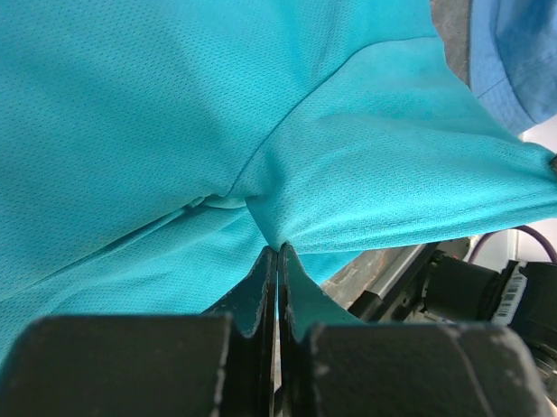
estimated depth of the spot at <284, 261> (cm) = 12
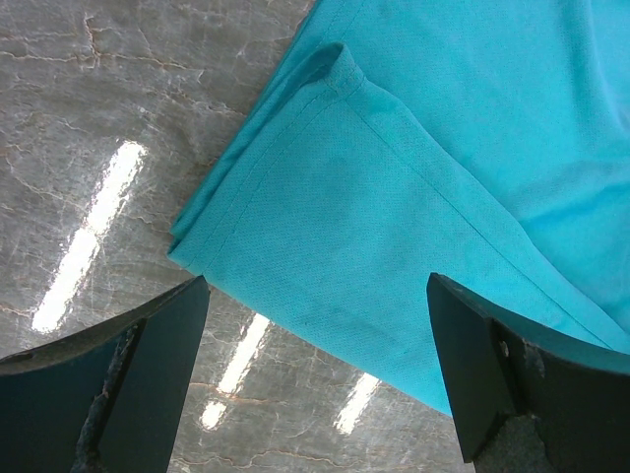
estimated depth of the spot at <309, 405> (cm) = 23
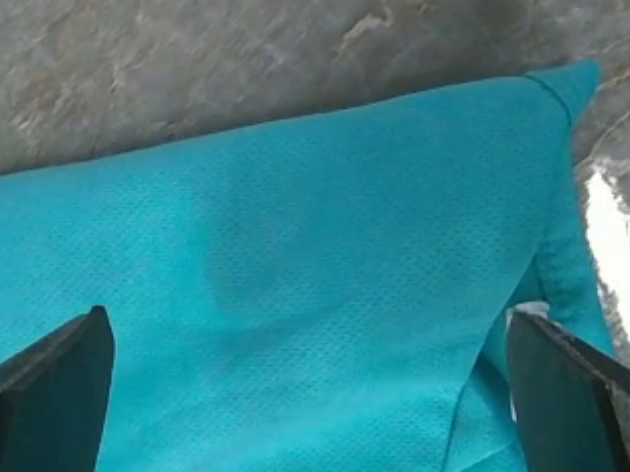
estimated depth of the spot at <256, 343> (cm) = 21
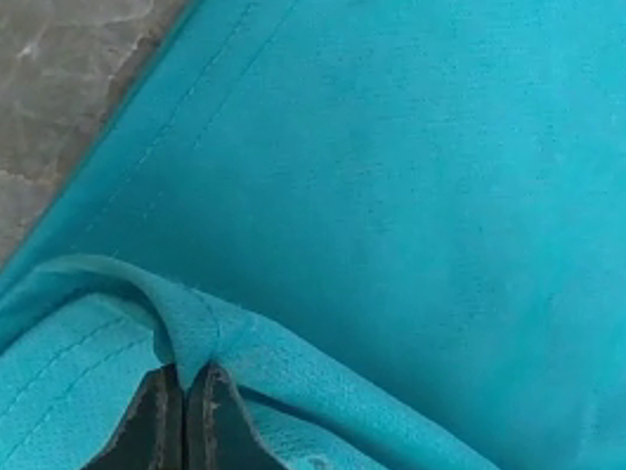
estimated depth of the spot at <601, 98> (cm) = 25
